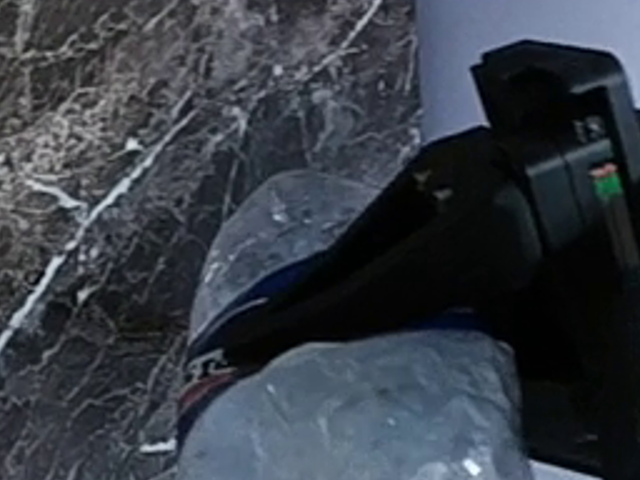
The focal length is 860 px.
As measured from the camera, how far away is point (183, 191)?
433mm

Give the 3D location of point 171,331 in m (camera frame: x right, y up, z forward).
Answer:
(-0.078, -0.046, 0.444)

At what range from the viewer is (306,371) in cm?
16.4

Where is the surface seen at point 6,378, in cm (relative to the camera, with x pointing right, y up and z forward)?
(-13.4, -5.5, 34.4)

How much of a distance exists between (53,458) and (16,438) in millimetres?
29

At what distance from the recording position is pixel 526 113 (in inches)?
6.90

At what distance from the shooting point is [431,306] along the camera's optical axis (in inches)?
7.00

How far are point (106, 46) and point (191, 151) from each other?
0.281 feet

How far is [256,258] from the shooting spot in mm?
258

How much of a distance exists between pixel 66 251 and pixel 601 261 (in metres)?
0.26

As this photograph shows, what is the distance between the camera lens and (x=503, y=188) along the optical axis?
0.558 ft

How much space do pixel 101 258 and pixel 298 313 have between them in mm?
215

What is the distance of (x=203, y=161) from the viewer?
444 millimetres

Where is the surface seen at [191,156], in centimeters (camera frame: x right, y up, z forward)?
(-6.5, 4.3, 43.3)

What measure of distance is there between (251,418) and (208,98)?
29.9cm

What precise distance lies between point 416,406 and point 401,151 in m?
0.52

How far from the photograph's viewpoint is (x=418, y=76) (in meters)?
0.66

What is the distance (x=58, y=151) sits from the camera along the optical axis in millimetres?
351
